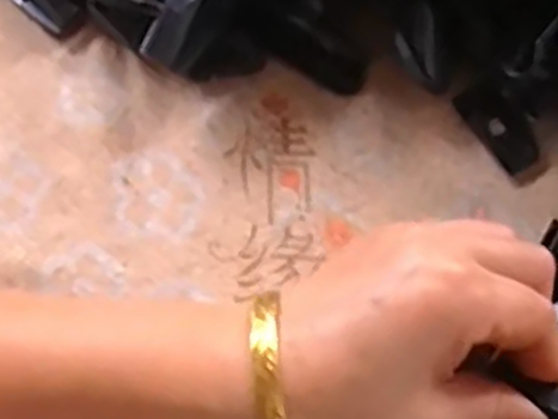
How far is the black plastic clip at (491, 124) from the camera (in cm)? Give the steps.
Edge pixels: (470, 86), (535, 167)
Real size ≈ 4.2 cm
Apparent size = √((535 - 470)² + (167 - 86)²) = 104 px
Focal length ≈ 830 px
Distance from the camera = focal length × real size / apparent size = 830 × 4.2 / 104 = 33.5 cm
